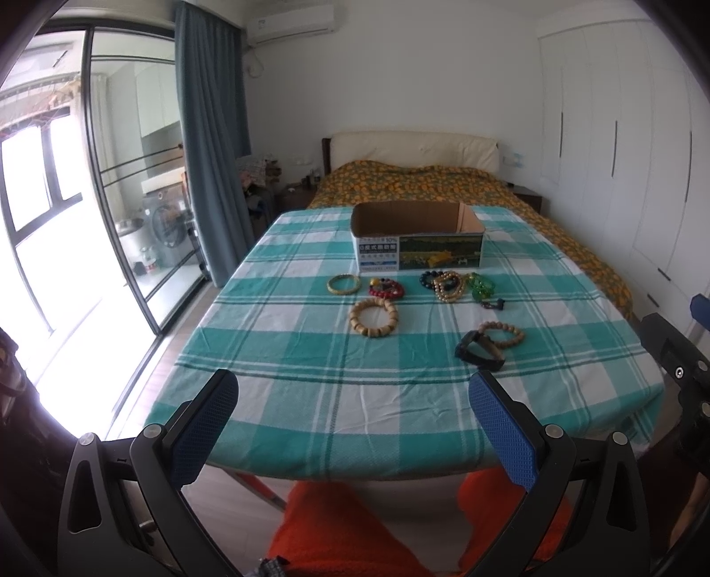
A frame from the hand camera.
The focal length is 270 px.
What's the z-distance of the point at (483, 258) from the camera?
0.60 m.
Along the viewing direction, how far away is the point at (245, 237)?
2.09 m.
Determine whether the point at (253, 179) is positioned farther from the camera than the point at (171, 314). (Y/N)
Y.
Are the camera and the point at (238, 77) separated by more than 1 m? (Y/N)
Y.
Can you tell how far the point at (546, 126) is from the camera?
1.97 m.
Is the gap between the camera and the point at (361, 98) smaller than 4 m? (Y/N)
Y.
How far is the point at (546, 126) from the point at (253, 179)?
3.09 m.
